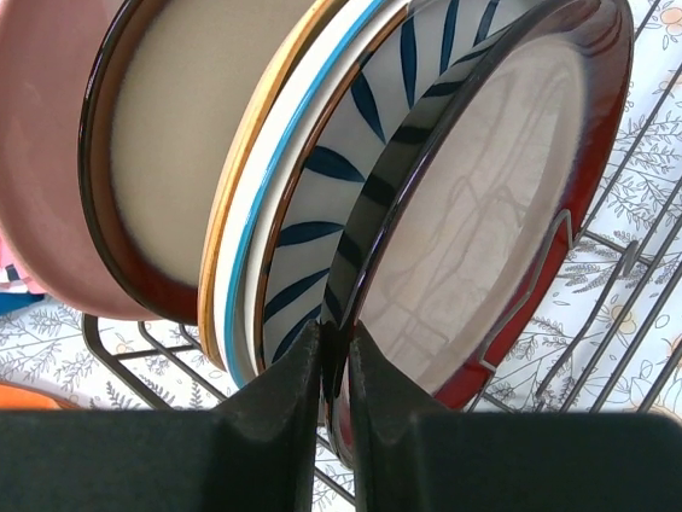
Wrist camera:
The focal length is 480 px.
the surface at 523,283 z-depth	25.8 centimetres
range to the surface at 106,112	16.7 centimetres
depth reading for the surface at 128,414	3.4 centimetres
